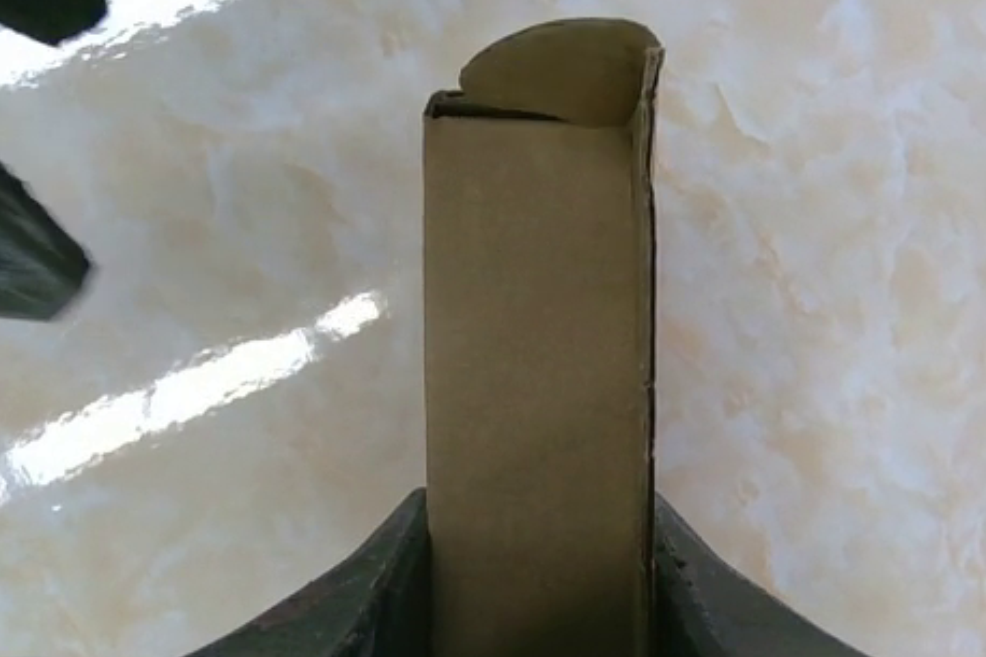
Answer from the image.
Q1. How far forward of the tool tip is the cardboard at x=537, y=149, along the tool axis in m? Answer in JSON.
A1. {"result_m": 0.020}

